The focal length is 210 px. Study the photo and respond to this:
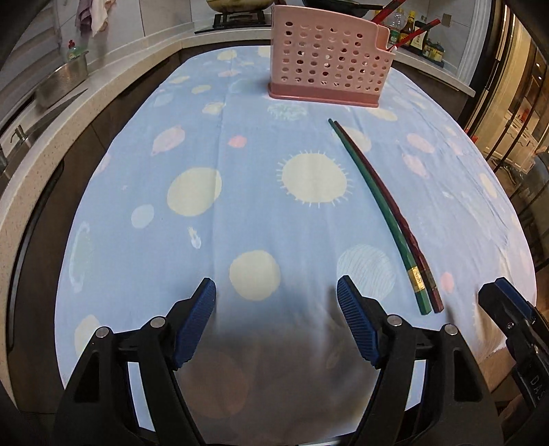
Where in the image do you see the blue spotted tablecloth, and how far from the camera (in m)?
(240,171), 0.186 m

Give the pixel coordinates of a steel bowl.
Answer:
[58, 84]

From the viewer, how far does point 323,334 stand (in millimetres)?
118

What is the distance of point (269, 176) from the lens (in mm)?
184

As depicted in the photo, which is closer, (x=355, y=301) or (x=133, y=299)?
(x=355, y=301)

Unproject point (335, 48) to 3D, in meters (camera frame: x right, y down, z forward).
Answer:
(0.079, -0.228, 0.199)

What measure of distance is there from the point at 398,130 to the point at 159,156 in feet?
1.03

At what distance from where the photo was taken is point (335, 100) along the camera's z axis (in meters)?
0.27

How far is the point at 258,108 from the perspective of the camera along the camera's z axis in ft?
0.81

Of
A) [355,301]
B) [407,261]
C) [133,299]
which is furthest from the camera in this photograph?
[407,261]

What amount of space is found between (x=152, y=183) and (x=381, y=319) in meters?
0.21

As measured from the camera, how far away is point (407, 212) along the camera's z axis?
171 mm

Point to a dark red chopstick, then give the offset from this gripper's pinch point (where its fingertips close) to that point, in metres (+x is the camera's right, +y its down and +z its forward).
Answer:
[394, 209], offset (0.108, -0.047, 0.039)

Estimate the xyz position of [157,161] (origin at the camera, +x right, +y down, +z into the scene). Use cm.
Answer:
(-12.5, -6.5, 19.3)

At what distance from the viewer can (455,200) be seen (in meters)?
0.18

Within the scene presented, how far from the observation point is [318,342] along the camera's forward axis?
0.377ft

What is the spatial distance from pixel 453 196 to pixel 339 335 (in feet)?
0.71

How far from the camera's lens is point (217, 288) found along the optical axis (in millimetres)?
132

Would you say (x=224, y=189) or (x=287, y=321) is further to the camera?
(x=224, y=189)

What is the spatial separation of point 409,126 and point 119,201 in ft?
1.32

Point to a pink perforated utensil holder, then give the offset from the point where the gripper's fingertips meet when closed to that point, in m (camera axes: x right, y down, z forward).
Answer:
[326, 65], offset (0.072, -0.253, 0.097)
